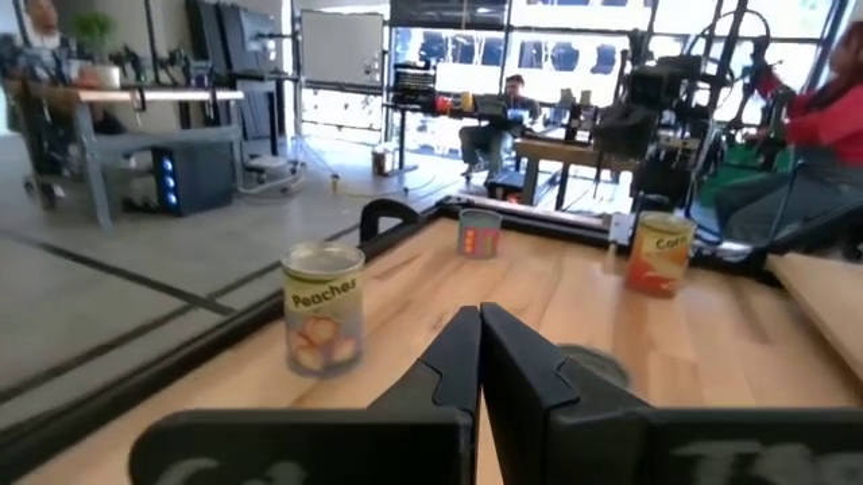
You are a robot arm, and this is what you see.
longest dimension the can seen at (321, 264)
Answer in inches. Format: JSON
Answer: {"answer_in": 4.5}
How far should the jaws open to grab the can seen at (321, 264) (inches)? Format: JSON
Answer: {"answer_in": 2.5}
